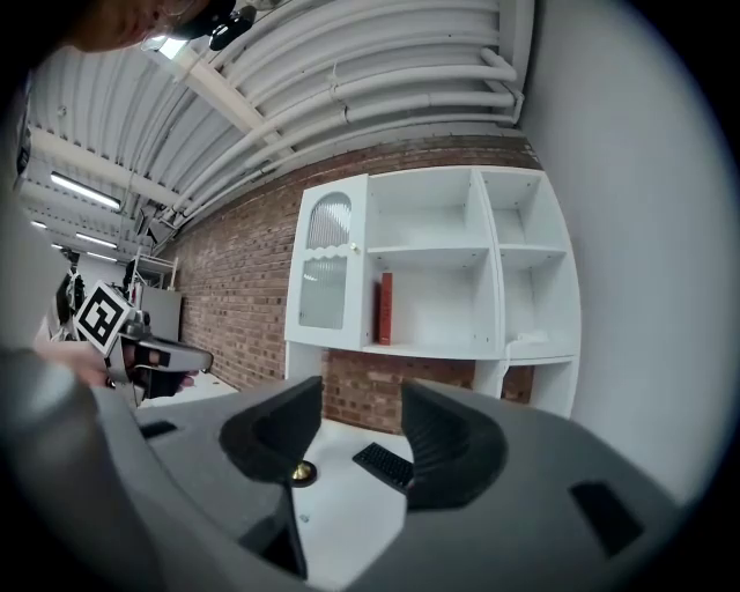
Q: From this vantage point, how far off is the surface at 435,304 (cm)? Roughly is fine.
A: 70 cm
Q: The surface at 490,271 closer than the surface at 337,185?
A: yes
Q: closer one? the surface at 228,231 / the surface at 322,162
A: the surface at 322,162
